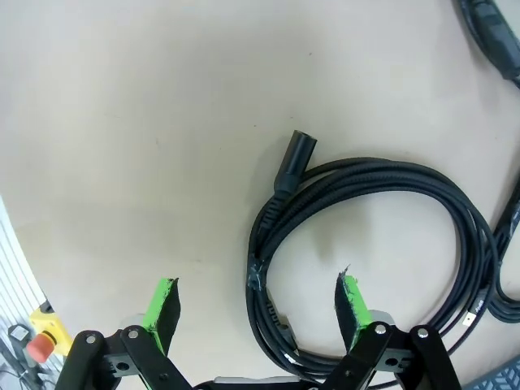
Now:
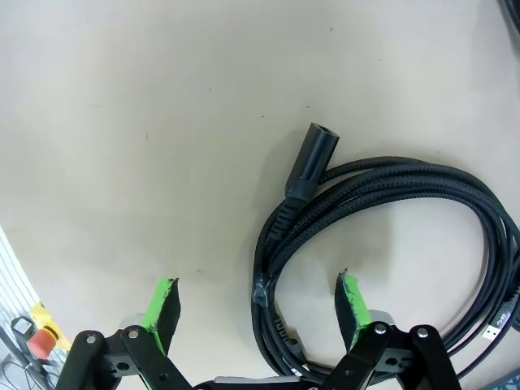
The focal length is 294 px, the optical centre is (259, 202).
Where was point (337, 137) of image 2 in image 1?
[315, 140]
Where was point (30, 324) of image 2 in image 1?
[27, 331]
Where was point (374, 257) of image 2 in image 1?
[354, 245]
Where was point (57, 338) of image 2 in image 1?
[55, 343]
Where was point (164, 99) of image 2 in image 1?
[173, 110]
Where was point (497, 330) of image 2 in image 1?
[475, 316]
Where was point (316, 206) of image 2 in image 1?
[300, 199]
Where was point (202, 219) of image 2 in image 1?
[203, 213]
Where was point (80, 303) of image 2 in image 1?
[87, 297]
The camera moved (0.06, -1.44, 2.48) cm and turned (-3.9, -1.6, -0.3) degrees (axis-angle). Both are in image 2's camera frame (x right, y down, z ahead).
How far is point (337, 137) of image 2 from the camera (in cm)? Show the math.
In image 1: (315, 140)
Lens distortion: small
With the camera's turn undone = (315, 140) rotated by (3.9, 1.6, 0.3) degrees = (325, 119)
Parallax in y = 119 − 137 = -18 px
Pixels from centre = 119 − 202 = -83 px
Depth = (focal length × move down − pixels from centre × move ahead) ÷ parallax = (294 × (-1.44) − (-83) × 2.48) ÷ (-18) = (-423.36 − (-205.84)) ÷ (-18) = -217.52 ÷ (-18) = 12.1 cm
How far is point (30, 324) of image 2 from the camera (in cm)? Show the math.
In image 1: (27, 331)
Lens distortion: too large to triangulate
Depth by eye ≈ 40.4 cm
